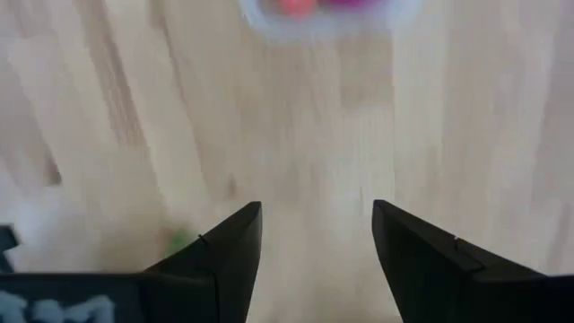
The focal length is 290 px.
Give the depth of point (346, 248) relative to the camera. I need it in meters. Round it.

0.32

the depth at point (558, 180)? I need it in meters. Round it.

0.29

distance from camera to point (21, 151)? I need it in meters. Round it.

0.27

